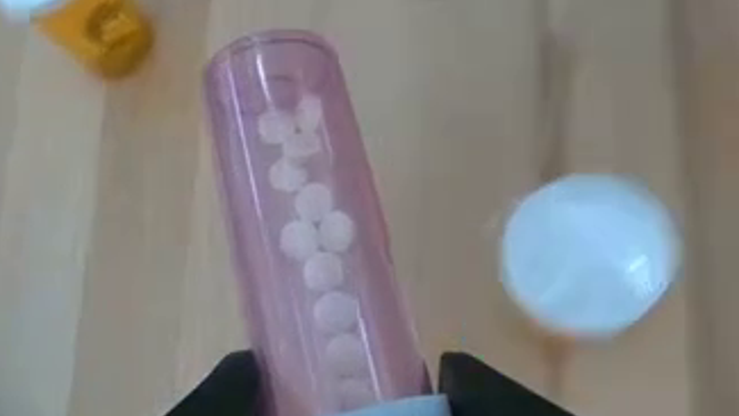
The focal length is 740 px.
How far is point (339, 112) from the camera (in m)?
0.114
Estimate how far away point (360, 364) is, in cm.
9.4
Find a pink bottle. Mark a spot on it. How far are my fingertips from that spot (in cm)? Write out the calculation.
Where the fingertips would meet: at (358, 390), depth: about 11.0 cm
Pink bottle: at (308, 310), depth: about 9.8 cm
Forward = object depth - fingertip depth = 9.8 - 11.0 = -1.2 cm
Right of the fingertips: about -0.8 cm
Down from the fingertips: about -1.3 cm
Total distance = sqrt(forward^2 + right^2 + down^2) = sqrt((-1.2)^2 + (-0.8)^2 + (-1.3)^2) = 1.9 cm
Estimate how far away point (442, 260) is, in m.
0.278
